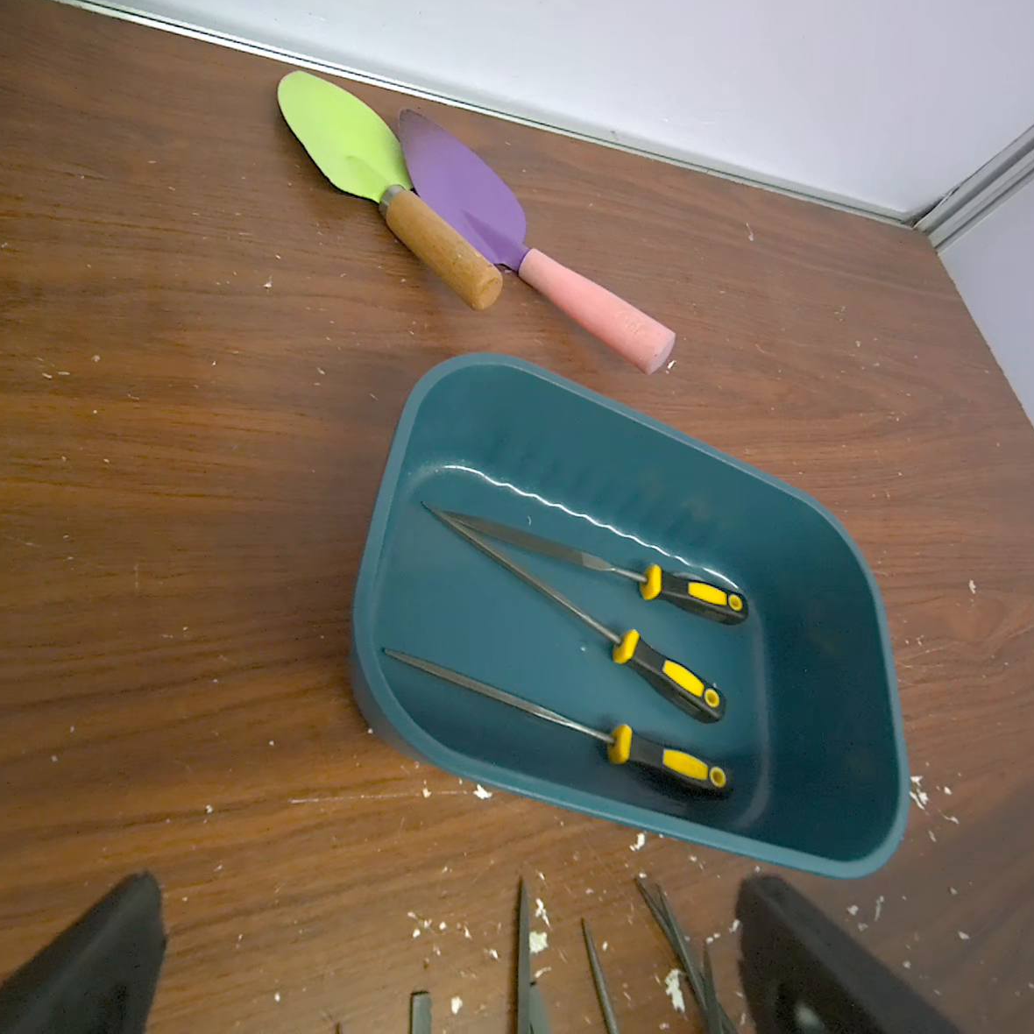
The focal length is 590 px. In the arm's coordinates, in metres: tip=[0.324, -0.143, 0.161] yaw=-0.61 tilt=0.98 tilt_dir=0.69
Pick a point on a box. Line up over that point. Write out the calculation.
Box: pixel (557, 438)
Going straight down, the gripper lands at: (298, 875)
Error right in the image ≈ 0.103 m
Error up in the image ≈ 0.179 m
Image right, in the arm's axes = (cos(yaw), sin(yaw)) = (cos(-0.61), sin(-0.61)) = (0.820, -0.573)
Image up, in the arm's axes = (-sin(yaw), cos(yaw)) = (0.573, 0.820)
Move = error right · image right + error up · image up = 0.103 · (0.820, -0.573) + 0.179 · (0.573, 0.820) = (0.187, 0.088) m
Target = tip + move = (0.324, -0.143) + (0.187, 0.088) = (0.511, -0.055) m
Length of the move = √(0.187² + 0.088²) = 0.207 m
Lined up before the move (within 0.02 m)? 0.207 ≥ 0.02, so no
